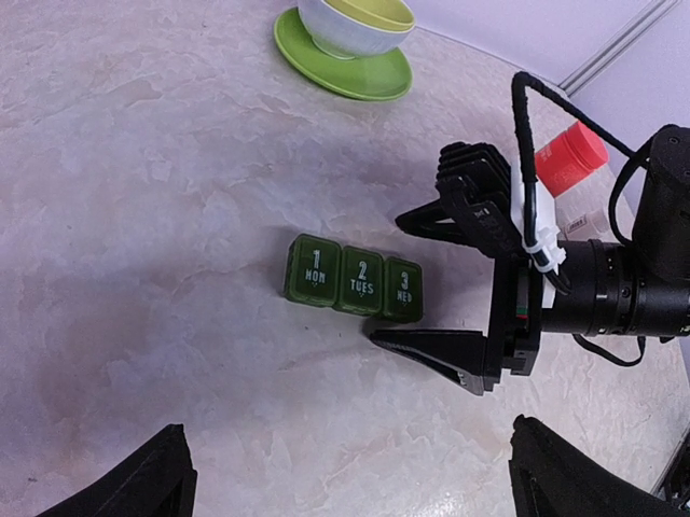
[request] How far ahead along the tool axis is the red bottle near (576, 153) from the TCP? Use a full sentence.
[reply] The remaining forward travel before the fingers are even with the red bottle near (576, 153) is 263 mm.
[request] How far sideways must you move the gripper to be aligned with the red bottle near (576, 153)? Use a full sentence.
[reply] In the left-right direction, the red bottle near (576, 153) is displaced from the claw by 223 mm right.
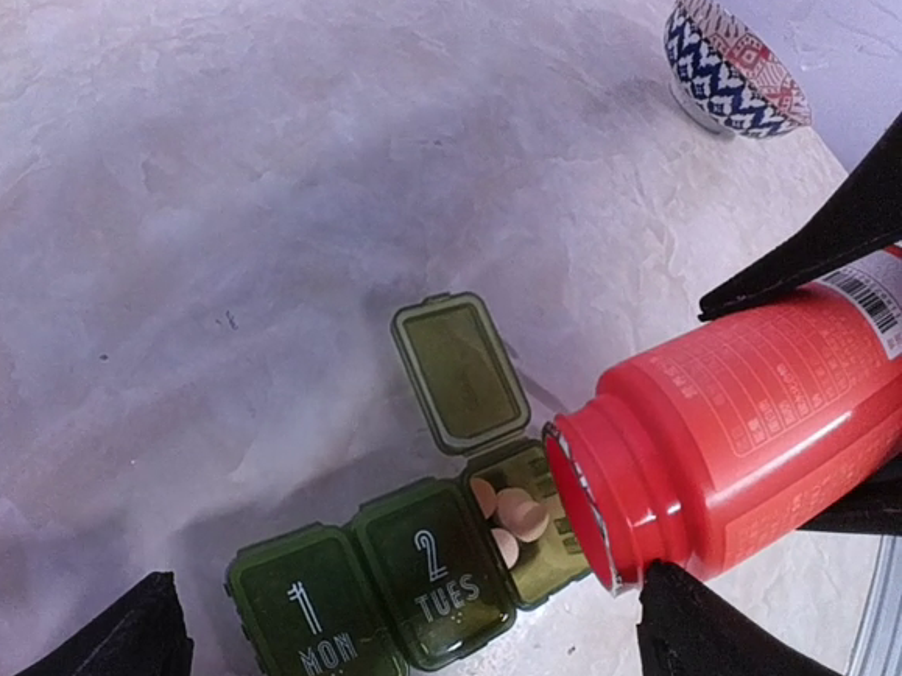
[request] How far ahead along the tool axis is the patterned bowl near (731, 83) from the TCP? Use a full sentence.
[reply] The remaining forward travel before the fingers are even with the patterned bowl near (731, 83) is 215 mm.
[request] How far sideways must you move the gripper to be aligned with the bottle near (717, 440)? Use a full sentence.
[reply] In the left-right direction, the bottle near (717, 440) is displaced from the claw by 53 mm right.
